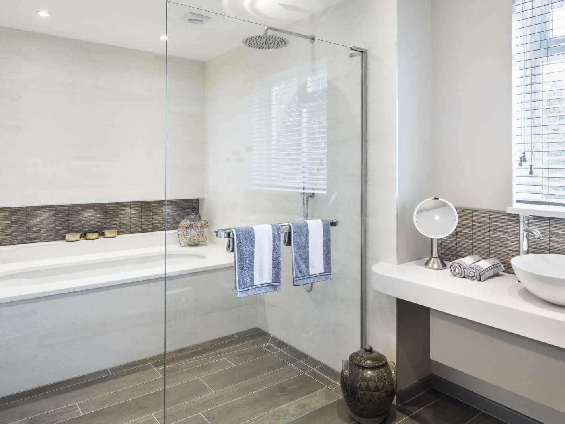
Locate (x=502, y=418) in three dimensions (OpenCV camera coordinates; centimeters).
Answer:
(123, 116, 228)

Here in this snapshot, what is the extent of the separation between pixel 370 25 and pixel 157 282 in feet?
7.33

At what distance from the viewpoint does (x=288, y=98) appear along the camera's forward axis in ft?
7.66

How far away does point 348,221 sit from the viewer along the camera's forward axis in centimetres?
259

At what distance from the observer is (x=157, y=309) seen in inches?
123

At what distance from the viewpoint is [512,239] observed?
7.57 feet

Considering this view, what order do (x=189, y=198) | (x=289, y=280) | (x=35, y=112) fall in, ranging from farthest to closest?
(x=35, y=112)
(x=289, y=280)
(x=189, y=198)

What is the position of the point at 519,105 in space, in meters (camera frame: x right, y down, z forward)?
(1.29, -0.58, 2.29)

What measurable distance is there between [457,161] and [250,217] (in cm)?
131

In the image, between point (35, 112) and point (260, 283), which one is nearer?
point (260, 283)

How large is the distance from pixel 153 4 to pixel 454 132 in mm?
2072

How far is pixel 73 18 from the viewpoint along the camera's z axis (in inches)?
130

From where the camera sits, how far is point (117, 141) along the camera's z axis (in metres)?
4.01

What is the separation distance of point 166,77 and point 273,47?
2.02 feet

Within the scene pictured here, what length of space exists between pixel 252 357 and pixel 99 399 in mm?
1123

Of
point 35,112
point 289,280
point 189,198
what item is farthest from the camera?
point 35,112

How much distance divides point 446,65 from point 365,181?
853 mm

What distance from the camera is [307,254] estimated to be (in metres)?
2.41

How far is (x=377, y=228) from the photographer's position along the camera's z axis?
2580 millimetres

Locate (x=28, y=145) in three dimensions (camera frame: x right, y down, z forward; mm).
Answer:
(-2003, -518, 3681)

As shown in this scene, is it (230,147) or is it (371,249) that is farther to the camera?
(371,249)

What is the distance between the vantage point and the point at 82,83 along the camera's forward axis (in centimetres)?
387
